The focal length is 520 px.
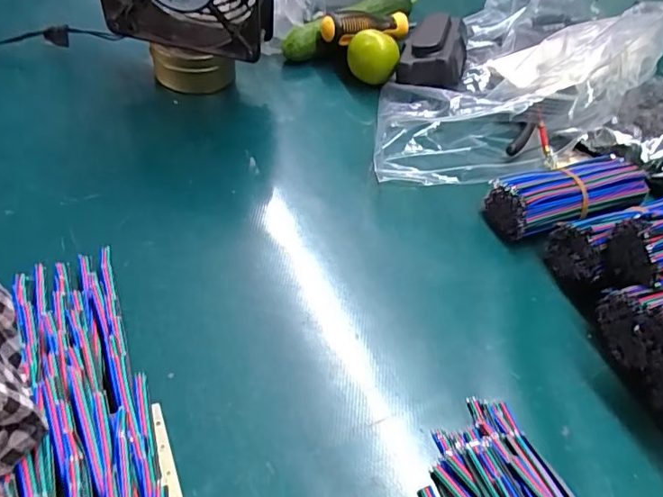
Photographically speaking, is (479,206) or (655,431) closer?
(655,431)

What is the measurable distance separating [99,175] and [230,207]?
0.091m

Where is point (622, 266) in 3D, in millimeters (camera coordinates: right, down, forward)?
(165, 10, 292)

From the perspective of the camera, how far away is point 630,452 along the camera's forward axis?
0.256 meters

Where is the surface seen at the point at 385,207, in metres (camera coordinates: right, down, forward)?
(0.038, -0.028, 0.359)

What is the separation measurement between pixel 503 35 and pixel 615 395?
13.61 inches

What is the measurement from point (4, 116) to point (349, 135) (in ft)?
0.833

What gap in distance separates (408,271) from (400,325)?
1.51 inches

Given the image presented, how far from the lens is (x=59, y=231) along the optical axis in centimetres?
31.5

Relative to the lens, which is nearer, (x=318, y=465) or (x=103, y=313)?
(x=318, y=465)

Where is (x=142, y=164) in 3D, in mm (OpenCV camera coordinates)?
(-132, -59, 369)

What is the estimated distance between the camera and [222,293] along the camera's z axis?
0.983ft

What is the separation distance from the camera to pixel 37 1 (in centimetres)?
52.1

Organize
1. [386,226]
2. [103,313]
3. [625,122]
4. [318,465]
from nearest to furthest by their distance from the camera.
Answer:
[318,465] < [103,313] < [386,226] < [625,122]

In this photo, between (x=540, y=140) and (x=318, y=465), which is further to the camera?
(x=540, y=140)

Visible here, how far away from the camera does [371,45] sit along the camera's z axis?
42.9 cm

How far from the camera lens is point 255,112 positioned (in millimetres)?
431

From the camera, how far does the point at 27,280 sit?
28.8 cm

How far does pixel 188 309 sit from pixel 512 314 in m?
0.186

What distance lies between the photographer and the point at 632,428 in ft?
0.872

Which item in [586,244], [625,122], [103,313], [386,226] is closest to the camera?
[103,313]

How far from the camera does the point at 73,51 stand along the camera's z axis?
432mm

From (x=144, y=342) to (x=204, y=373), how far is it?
36mm
